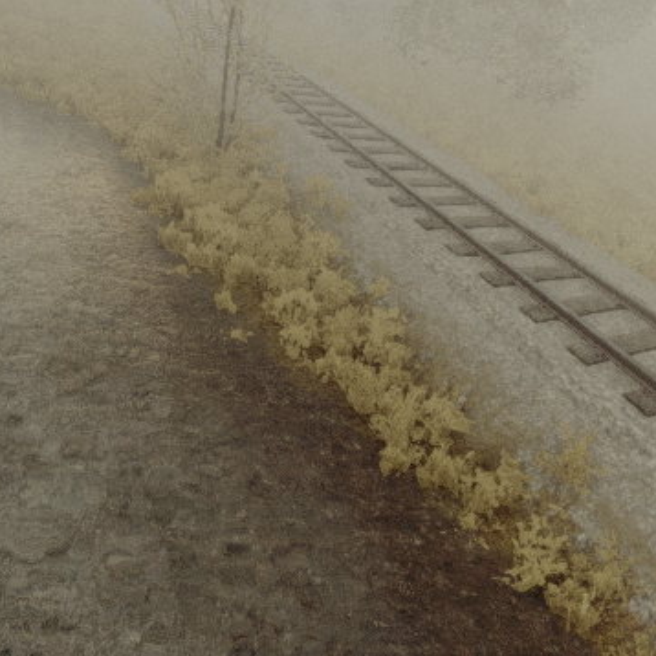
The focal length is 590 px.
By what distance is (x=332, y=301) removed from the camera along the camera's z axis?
891 cm

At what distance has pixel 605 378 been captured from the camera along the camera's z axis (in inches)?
294

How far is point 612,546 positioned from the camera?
568 centimetres

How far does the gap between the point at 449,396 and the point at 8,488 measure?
189 inches

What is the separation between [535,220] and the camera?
1228 centimetres

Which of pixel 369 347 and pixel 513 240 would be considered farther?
pixel 513 240

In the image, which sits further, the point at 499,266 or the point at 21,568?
the point at 499,266

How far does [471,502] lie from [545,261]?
5.67m

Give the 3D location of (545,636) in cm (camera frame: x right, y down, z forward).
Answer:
(193, 268, 532)

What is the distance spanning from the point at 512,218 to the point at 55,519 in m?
9.02

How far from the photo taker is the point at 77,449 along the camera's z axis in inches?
246

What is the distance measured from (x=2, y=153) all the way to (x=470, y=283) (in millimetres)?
9602

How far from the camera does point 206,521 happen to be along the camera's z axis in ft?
19.0

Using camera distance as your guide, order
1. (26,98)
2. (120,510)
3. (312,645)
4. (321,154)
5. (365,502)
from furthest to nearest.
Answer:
(26,98) → (321,154) → (365,502) → (120,510) → (312,645)

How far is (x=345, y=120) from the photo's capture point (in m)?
15.8

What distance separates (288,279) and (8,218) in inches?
188

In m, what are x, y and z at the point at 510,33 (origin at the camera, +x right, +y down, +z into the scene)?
(7.18, -11.60, 21.64)

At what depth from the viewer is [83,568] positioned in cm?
528

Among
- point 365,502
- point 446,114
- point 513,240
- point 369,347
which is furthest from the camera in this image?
point 446,114

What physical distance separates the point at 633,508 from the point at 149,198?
9.02 metres

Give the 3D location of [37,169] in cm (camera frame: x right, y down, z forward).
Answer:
(-561, -313, 1153)

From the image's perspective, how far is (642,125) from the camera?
2577 centimetres

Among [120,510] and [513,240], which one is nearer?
[120,510]
